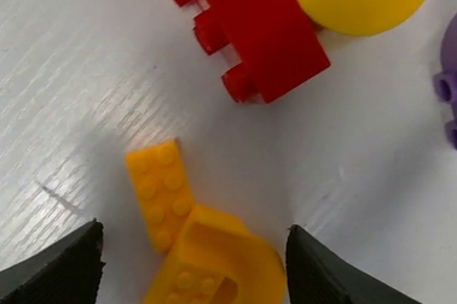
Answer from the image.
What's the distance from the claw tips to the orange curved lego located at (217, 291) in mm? 20
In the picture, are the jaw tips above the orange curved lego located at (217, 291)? yes
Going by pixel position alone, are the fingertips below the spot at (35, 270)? no
